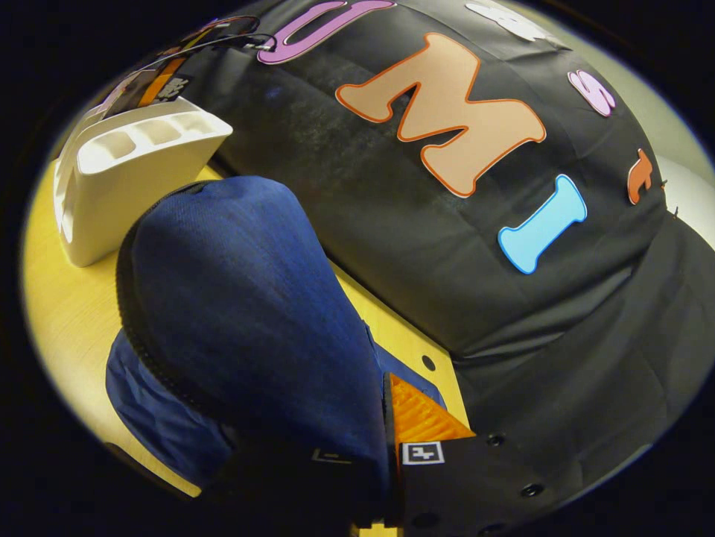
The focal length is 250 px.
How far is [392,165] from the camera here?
388mm

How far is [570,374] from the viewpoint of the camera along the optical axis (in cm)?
45.1

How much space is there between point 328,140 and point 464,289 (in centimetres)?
45.7

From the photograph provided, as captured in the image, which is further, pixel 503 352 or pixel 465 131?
pixel 503 352

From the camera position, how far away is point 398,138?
0.356m

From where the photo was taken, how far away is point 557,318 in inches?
20.57

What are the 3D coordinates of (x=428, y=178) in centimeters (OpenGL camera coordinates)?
(12.5, 18.7, -39.3)

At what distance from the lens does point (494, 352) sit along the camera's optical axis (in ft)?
1.981

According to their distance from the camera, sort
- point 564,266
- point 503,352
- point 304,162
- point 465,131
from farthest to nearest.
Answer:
point 503,352
point 564,266
point 304,162
point 465,131

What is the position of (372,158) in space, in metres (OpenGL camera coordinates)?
(0.021, 0.222, -0.384)

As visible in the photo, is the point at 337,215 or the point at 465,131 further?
the point at 337,215

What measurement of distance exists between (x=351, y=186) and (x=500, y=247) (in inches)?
13.59

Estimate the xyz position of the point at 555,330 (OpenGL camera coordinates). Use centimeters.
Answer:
(63.0, -22.1, -54.4)

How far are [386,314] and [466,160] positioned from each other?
1.342 feet

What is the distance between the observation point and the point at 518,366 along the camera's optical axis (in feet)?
2.019

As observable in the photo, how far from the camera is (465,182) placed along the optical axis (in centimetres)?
38.9

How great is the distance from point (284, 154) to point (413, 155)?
24.2cm

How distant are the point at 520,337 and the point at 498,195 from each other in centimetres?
48.5

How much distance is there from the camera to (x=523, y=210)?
1.345 feet

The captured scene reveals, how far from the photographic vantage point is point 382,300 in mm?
557

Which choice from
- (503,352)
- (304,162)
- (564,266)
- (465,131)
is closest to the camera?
(465,131)

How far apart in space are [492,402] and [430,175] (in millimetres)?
829

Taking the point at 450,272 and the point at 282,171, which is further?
the point at 450,272
